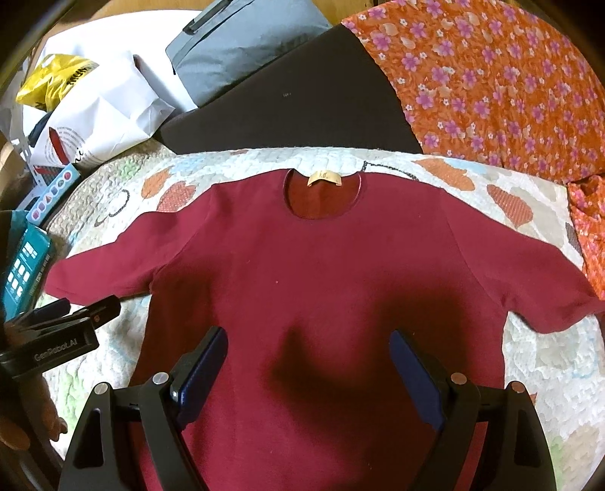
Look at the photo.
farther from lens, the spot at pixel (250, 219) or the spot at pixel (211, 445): The spot at pixel (250, 219)
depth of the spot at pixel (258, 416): 14.4 cm
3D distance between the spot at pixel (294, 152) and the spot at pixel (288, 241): 22.6 cm
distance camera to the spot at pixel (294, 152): 38.0 cm
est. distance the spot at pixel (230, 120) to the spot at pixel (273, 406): 52.2 cm
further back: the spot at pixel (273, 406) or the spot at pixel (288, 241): The spot at pixel (288, 241)
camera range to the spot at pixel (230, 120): 41.9 cm
